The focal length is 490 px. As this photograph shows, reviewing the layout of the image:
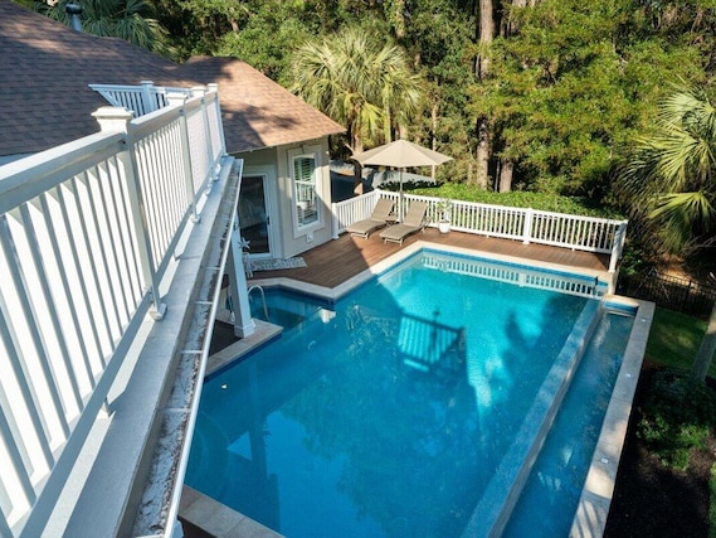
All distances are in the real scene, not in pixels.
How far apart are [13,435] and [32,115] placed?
8342 mm

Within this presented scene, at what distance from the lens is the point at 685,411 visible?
659cm

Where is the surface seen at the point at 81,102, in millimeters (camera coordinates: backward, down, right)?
(-8841, -2940, -4891)

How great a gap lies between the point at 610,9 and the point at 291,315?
37.5 ft

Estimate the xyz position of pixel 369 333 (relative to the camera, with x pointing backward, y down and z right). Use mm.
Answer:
(-10326, 1353, 244)

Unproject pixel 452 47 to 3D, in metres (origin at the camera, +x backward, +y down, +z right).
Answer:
(-18.48, -8.41, 3.59)

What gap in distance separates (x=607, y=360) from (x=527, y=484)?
3.79 meters

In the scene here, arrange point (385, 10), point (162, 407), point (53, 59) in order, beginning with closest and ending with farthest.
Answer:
1. point (162, 407)
2. point (53, 59)
3. point (385, 10)

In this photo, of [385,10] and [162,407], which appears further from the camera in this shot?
[385,10]

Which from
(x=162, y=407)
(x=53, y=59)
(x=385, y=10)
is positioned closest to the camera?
(x=162, y=407)

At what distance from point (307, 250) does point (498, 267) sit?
17.5ft

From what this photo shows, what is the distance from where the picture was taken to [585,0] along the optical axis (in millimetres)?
12749

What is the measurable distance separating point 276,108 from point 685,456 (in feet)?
37.8

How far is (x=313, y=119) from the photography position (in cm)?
1334

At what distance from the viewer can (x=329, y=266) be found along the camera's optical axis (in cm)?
1282

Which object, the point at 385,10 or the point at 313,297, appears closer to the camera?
the point at 313,297

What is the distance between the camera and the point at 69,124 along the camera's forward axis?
822cm

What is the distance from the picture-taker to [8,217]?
1.47 meters

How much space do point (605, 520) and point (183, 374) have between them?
526 cm

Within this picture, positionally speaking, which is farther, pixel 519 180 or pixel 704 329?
pixel 519 180

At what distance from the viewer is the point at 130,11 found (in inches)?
718

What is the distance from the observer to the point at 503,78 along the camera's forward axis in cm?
1466

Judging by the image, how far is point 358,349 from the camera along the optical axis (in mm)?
9740
